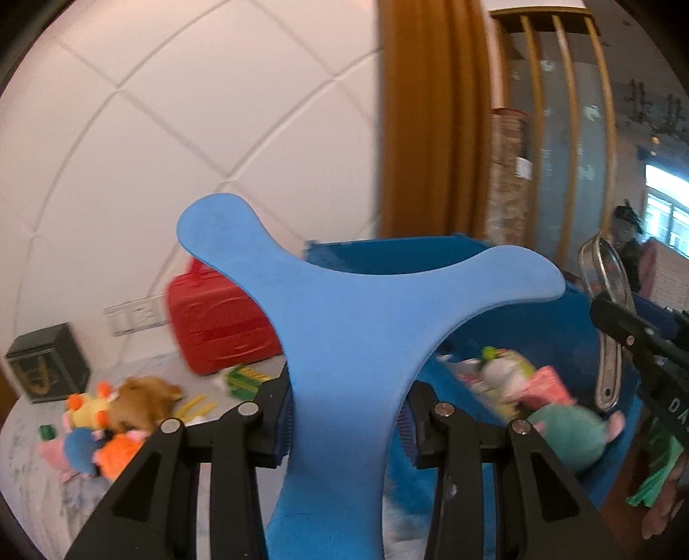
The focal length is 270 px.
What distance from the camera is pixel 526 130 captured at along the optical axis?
84.0cm

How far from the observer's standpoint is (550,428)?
0.159m

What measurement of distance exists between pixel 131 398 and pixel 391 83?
95.5cm

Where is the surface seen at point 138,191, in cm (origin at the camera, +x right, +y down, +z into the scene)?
(-48.5, -23.7, 45.3)

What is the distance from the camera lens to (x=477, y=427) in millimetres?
65

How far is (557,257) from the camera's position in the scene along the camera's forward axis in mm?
1035

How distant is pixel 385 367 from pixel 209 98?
0.695 meters

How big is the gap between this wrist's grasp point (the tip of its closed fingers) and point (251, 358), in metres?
0.528

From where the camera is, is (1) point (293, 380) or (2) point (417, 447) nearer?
(2) point (417, 447)

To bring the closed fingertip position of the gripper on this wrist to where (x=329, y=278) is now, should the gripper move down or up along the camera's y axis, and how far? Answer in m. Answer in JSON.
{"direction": "up", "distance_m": 0.041}

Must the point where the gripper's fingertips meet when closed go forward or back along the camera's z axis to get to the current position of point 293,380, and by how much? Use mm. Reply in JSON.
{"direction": "back", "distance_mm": 37}

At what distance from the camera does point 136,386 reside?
1.147ft

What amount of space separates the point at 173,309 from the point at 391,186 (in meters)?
0.635

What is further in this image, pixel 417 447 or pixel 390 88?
pixel 390 88

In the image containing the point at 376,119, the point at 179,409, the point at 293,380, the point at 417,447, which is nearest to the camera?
the point at 417,447

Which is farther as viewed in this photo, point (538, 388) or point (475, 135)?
point (475, 135)

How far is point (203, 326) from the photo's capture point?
0.506m

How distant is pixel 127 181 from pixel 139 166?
0.047 metres

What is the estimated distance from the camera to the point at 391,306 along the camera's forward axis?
0.108m

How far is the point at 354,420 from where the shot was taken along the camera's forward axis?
8.3 centimetres

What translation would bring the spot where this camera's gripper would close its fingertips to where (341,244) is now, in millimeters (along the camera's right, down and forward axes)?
(-4, -131, 409)

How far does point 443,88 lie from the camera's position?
587 millimetres

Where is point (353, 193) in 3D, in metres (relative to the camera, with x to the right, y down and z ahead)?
(0.031, -0.296, 0.763)

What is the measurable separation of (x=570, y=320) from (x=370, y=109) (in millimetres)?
765

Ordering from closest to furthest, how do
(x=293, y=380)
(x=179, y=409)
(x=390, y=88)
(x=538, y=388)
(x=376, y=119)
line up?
(x=293, y=380) < (x=538, y=388) < (x=179, y=409) < (x=390, y=88) < (x=376, y=119)

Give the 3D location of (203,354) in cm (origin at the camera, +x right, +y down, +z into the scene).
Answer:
(-31.4, 14.2, 52.8)

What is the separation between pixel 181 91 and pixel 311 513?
744 mm
